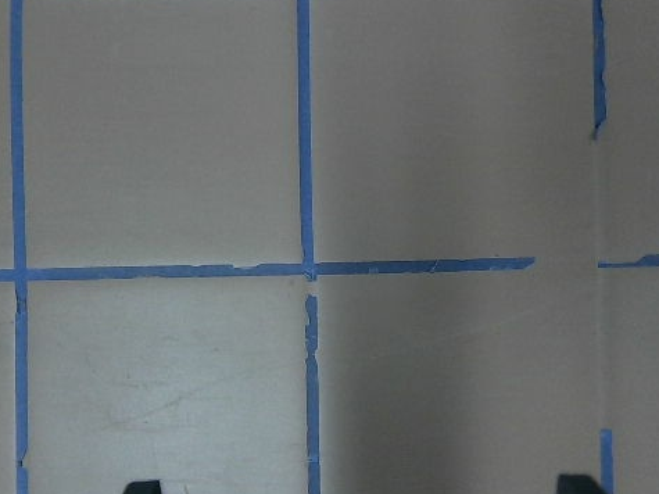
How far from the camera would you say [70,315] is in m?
0.522

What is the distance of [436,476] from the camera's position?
0.528 m

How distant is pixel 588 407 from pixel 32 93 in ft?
1.732

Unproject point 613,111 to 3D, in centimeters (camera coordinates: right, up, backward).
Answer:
(23.5, 11.2, -54.1)

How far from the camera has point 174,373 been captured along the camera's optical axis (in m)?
0.523

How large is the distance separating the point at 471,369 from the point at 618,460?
5.59 inches

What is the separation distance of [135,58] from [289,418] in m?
0.324

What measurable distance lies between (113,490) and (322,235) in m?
0.272

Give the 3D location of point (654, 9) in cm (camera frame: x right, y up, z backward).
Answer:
(26.9, 19.8, -54.4)

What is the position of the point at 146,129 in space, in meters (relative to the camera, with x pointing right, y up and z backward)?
(-0.152, 0.097, -0.528)

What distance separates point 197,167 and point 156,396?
0.629ft

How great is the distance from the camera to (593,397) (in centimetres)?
53.4

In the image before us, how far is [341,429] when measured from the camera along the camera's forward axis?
1.725 ft

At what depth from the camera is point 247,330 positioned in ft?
1.725

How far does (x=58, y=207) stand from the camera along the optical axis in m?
0.524

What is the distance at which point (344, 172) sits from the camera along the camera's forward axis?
53.2 centimetres

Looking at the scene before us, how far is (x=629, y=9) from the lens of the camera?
54.3cm

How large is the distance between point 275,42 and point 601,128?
0.916 feet
